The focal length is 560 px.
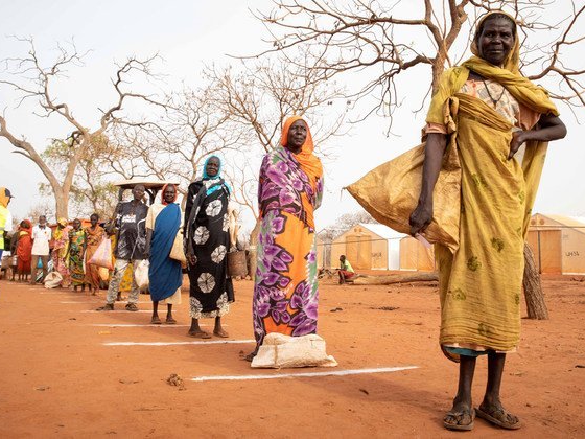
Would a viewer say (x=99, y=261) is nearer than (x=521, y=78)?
No

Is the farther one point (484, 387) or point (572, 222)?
point (572, 222)

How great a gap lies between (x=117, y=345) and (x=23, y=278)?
1776 centimetres

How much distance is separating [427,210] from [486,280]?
46cm

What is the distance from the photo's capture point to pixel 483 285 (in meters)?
2.82

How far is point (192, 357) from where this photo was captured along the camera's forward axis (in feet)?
15.7

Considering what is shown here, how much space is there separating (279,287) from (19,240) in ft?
49.5

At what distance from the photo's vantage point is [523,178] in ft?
10.1

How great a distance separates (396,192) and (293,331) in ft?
6.55

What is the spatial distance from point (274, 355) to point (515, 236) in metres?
2.25

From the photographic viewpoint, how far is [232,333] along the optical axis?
6.49 meters

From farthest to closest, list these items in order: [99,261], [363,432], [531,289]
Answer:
[99,261] → [531,289] → [363,432]

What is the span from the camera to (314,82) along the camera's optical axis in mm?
8265

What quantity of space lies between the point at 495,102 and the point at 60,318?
661 cm

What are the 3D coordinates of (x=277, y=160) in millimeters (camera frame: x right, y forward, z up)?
(-130, 4833, 509)

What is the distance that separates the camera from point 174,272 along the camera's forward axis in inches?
287

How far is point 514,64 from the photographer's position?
3177mm

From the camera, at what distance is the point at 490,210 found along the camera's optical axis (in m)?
2.87

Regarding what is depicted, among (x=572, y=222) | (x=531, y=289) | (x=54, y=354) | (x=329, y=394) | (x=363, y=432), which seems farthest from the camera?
(x=572, y=222)

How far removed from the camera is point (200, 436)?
261cm

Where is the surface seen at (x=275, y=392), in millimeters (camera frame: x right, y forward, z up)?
(-109, 3553, -1096)

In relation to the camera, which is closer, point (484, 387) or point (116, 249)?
point (484, 387)

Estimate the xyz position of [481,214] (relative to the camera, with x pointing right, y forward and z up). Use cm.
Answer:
(98, 289, 2)
